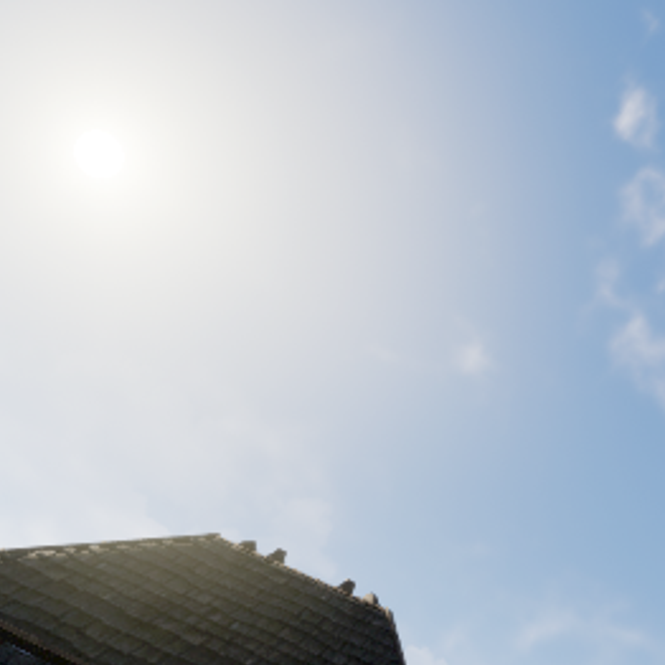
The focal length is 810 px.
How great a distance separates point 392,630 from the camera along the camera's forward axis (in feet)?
35.4

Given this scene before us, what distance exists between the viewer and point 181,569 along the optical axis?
11196mm

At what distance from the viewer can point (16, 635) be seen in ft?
29.3

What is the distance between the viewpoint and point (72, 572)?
10532 mm

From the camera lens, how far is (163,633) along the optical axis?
964 centimetres

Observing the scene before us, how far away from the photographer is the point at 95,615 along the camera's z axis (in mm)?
9671

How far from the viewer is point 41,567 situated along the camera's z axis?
413 inches

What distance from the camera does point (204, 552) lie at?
11.9 m

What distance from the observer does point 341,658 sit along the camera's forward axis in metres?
9.87
